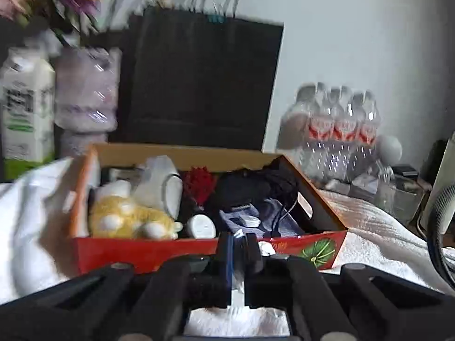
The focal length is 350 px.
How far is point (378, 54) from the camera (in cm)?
76.0
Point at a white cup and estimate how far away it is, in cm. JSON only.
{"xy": [159, 186], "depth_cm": 43.9}
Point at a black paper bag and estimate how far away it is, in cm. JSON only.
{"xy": [204, 80], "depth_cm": 60.6}
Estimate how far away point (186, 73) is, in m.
0.60
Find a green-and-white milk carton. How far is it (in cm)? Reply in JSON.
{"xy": [28, 118], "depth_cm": 49.7}
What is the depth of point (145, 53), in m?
0.57
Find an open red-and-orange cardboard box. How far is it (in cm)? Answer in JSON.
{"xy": [157, 251], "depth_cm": 34.7}
